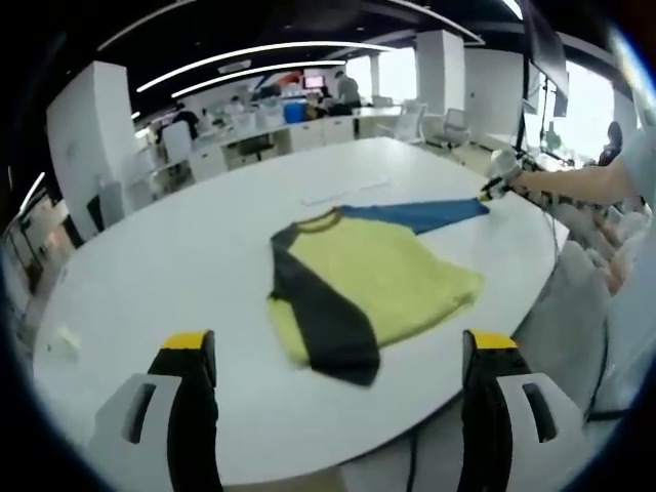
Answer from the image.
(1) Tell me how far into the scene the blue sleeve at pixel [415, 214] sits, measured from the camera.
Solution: The distance from the camera to the blue sleeve at pixel [415, 214] is 0.544 metres.
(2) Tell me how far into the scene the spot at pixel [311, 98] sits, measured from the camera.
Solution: The distance from the camera to the spot at pixel [311, 98] is 4.447 metres.
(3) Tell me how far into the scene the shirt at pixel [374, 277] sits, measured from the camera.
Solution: The distance from the camera to the shirt at pixel [374, 277] is 0.388 metres.
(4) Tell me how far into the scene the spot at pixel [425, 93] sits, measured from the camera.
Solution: The distance from the camera to the spot at pixel [425, 93] is 3.414 metres.
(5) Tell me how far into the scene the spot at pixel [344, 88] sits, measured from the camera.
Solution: The distance from the camera to the spot at pixel [344, 88] is 3.987 metres.
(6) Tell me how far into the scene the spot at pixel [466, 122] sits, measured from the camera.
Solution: The distance from the camera to the spot at pixel [466, 122] is 2.863 metres.
